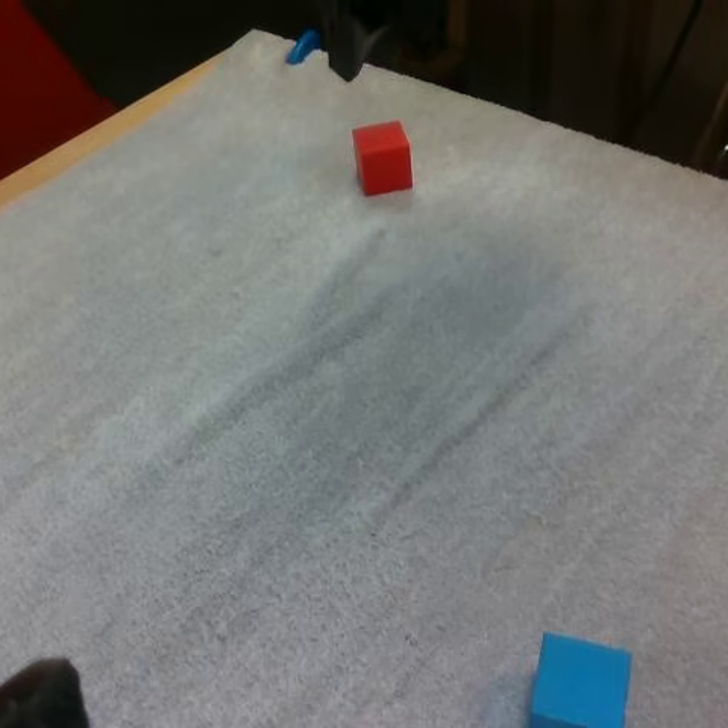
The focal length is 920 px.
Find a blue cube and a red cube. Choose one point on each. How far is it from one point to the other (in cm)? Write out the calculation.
Blue cube: at (581, 684), depth ≈ 38.3 cm
Red cube: at (382, 160), depth ≈ 63.7 cm
Gap in the image plane ≈ 29.0 cm
Depth gap = 63.7 - 38.3 = 25.4 cm
Straight-line distance = √(gap in the image plane² + depth gap²) = √(29.0² + 25.4²) = 38.6 cm
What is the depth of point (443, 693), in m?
0.405
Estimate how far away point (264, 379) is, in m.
0.544
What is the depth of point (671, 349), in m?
0.525
